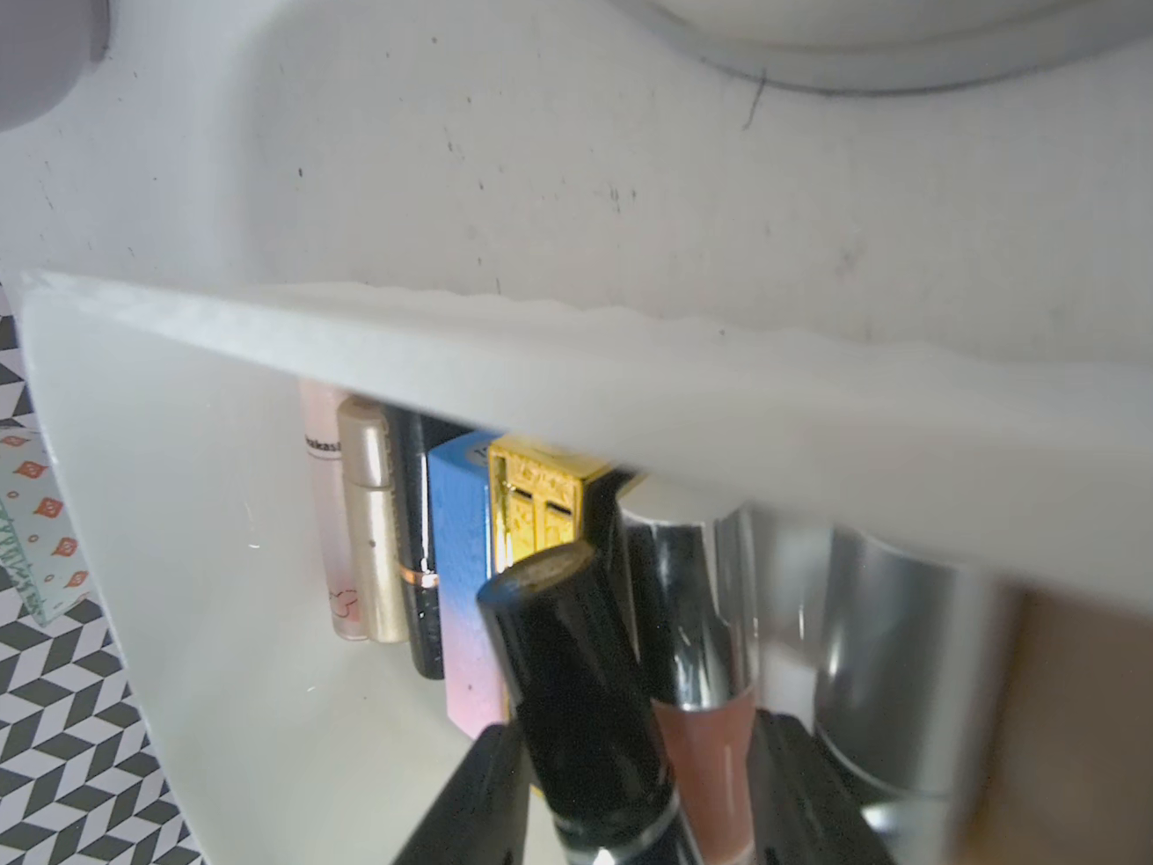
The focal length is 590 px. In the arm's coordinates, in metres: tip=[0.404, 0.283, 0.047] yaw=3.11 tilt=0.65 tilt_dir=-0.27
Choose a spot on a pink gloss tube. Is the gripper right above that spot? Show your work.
Pink gloss tube: pixel (704, 769)
Spot straight below the gripper: (632, 746)
Offset right in the picture ≈ 0.009 m
Offset up in the picture ≈ -0.006 m
Picture right, in the arm's axes = (cos(yaw), sin(yaw)) = (cos(3.11), sin(3.11)) = (-1.000, 0.032)
Picture up, in the arm's axes = (-sin(yaw), cos(yaw)) = (-0.032, -1.000)
Move = offset right × picture right + offset up × picture up = 0.009 × (-1.000, 0.032) + (-0.006) × (-0.032, -1.000) = (-0.009, 0.006) m
Goal = tip + move = (0.404, 0.283) + (-0.009, 0.006) = (0.395, 0.289) m
Length of the move = √((-0.009)² + 0.006²) = 0.011 m
Lined up (within 0.02 m)? 0.011 < 0.02, so yes
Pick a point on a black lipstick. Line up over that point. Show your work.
Black lipstick: pixel (583, 677)
Spot straight below the gripper: (632, 746)
Offset right in the picture ≈ -0.005 m
Offset up in the picture ≈ 0.014 m
Picture right, in the arm's axes = (cos(yaw), sin(yaw)) = (cos(3.11), sin(3.11)) = (-1.000, 0.032)
Picture up, in the arm's axes = (-sin(yaw), cos(yaw)) = (-0.032, -1.000)
Move = offset right × picture right + offset up × picture up = -0.005 × (-1.000, 0.032) + 0.014 × (-0.032, -1.000) = (0.005, -0.014) m
Goal = tip + move = (0.404, 0.283) + (0.005, -0.014) = (0.409, 0.269) m
Length of the move = √(0.005² + (-0.014)²) = 0.015 m
Lined up to begin with (within 0.02 m)? 0.015 < 0.02, so yes
